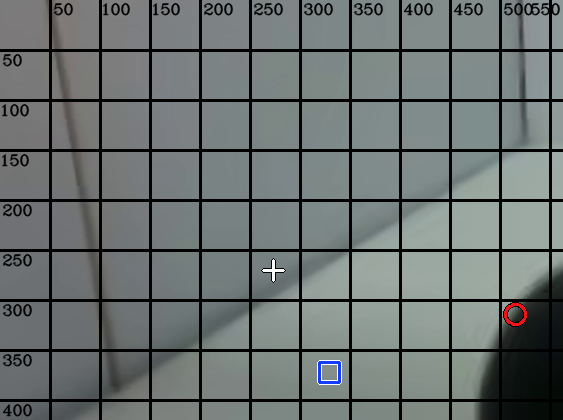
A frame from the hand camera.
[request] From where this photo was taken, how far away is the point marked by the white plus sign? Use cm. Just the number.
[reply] 61.3
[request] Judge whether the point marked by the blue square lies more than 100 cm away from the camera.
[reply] no
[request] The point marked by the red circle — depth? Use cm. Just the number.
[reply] 36.5
